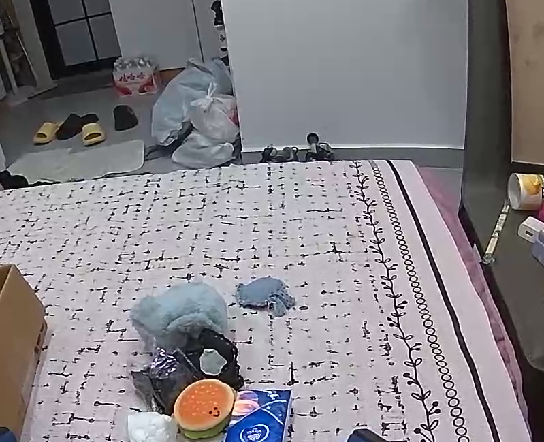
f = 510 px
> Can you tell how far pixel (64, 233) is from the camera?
76.9 cm
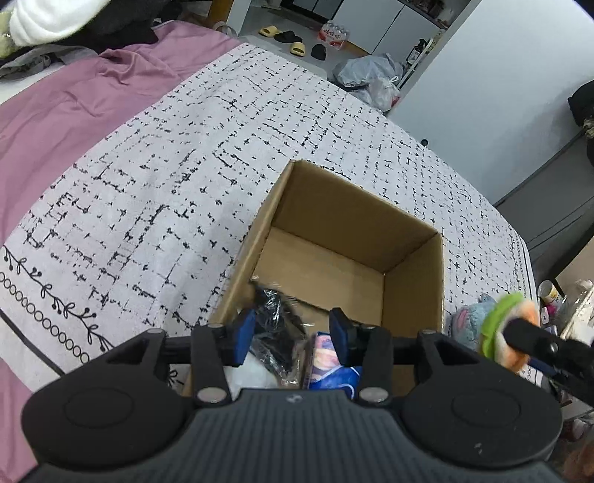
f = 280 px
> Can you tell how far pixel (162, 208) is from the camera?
24.0 cm
